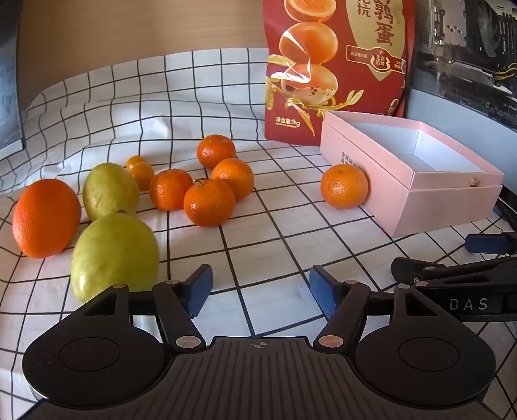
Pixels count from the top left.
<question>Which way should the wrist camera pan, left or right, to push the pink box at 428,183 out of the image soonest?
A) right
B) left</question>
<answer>B) left</answer>
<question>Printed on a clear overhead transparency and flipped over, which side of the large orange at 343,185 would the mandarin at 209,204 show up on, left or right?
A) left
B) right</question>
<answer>B) right</answer>
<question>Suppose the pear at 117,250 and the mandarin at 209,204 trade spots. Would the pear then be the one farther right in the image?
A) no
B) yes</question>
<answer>B) yes</answer>
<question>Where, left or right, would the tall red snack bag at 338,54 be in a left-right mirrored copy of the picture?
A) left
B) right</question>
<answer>A) left</answer>
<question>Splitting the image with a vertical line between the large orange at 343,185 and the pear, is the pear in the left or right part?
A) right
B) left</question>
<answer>B) left</answer>
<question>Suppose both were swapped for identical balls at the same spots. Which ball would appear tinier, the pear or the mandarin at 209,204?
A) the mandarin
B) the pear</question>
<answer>A) the mandarin</answer>
